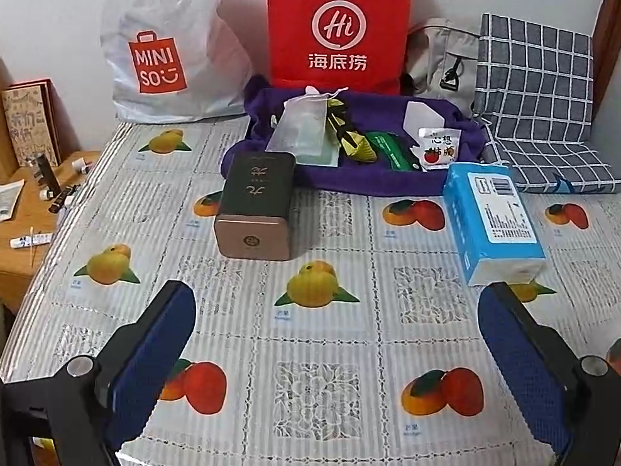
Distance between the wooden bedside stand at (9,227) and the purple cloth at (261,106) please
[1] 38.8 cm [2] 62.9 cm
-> [2] 62.9 cm
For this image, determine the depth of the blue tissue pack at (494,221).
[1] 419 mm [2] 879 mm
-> [1] 419 mm
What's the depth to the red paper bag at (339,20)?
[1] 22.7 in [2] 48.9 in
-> [1] 22.7 in
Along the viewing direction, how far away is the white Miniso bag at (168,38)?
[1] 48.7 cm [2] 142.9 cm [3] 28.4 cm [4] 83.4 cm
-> [1] 48.7 cm
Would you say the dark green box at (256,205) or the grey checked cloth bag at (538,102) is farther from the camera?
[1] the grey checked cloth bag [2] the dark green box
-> [1] the grey checked cloth bag
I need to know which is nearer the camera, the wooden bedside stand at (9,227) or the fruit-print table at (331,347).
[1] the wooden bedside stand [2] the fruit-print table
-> [2] the fruit-print table
